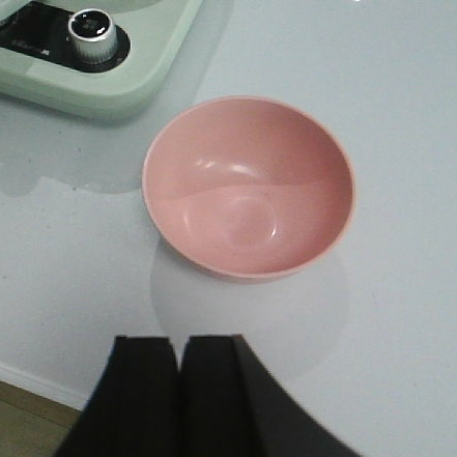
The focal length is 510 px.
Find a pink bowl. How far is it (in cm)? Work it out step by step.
Position in the image: (250, 186)
Edges: (181, 253), (313, 121)
Apparent span = sqrt((313 - 181)^2 + (253 - 121)^2) = 187 px
True span ≈ 12.3 cm
Depth = focal length * true span / apparent span = 510 * 12.3 / 187 = 33.5 cm
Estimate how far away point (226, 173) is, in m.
0.364
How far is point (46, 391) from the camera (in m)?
0.324
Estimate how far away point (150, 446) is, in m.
0.077
